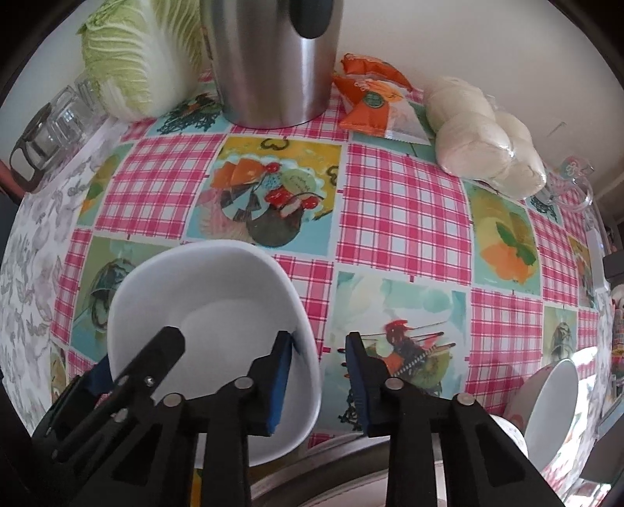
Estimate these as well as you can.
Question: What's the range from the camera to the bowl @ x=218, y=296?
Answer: 0.15 metres

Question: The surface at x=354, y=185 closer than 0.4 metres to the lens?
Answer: Yes

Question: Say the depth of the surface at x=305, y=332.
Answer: 0.10 metres

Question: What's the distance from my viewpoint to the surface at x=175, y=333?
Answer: 0.12 metres

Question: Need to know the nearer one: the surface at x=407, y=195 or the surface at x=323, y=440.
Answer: The surface at x=323, y=440

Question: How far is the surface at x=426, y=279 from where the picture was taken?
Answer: 0.17 metres

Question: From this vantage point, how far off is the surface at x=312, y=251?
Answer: 0.17 metres

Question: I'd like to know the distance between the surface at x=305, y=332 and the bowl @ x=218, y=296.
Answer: 0.08 metres

